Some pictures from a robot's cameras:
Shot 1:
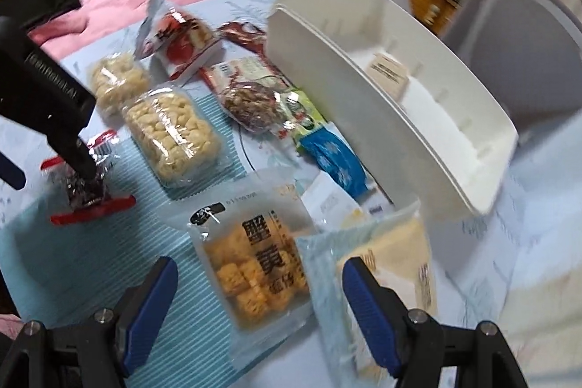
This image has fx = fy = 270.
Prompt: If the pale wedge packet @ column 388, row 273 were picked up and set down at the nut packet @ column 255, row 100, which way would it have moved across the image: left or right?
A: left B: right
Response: A: left

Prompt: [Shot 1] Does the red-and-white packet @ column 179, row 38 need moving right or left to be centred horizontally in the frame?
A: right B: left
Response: A: right

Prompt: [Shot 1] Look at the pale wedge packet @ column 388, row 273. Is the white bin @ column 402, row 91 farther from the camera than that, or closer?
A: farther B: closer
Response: A: farther

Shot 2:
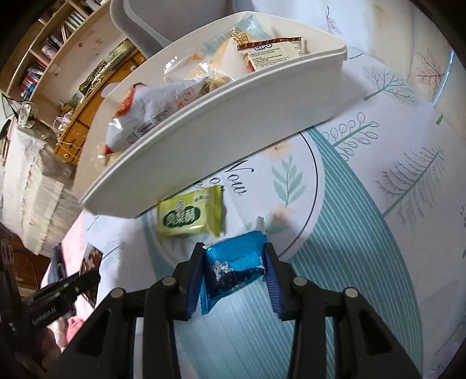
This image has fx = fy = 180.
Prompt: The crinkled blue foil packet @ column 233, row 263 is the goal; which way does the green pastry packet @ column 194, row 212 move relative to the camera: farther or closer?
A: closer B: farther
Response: A: closer

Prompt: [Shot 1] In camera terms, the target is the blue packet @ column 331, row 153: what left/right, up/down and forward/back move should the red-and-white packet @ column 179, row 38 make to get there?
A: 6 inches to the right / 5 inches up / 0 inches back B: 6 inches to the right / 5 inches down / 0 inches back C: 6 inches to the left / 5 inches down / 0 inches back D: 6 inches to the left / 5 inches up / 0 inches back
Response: B: 6 inches to the right / 5 inches down / 0 inches back

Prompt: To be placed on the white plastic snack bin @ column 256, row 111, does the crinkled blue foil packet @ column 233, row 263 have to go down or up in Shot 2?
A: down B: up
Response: B: up

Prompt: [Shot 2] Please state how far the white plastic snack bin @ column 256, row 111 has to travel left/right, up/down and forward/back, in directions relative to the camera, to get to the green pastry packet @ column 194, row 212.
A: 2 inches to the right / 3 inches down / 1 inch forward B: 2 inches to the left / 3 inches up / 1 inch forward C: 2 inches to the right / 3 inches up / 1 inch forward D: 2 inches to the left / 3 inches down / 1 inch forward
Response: D: 2 inches to the left / 3 inches down / 1 inch forward

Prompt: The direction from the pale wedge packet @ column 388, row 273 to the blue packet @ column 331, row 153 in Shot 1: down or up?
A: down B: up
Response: B: up

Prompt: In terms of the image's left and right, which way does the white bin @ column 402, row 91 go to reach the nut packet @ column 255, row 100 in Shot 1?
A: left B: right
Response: A: left

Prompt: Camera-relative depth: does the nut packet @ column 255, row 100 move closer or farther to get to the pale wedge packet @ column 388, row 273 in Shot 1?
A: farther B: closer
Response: B: closer

